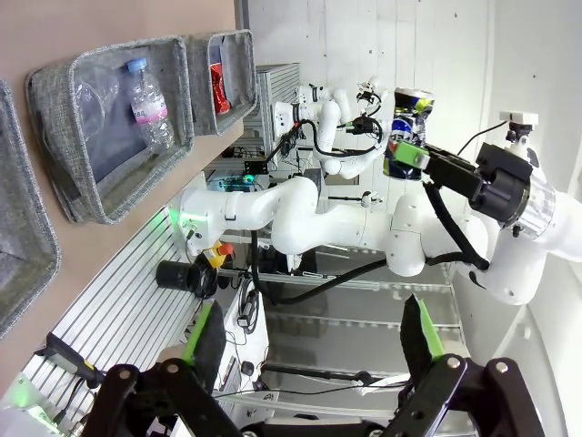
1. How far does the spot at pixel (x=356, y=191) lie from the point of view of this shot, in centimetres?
336 cm
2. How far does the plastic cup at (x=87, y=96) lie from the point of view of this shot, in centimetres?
38 cm
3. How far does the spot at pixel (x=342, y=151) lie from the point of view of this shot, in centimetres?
187 cm
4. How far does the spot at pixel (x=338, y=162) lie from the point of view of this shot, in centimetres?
184 cm
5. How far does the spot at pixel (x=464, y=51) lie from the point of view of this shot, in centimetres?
269 cm
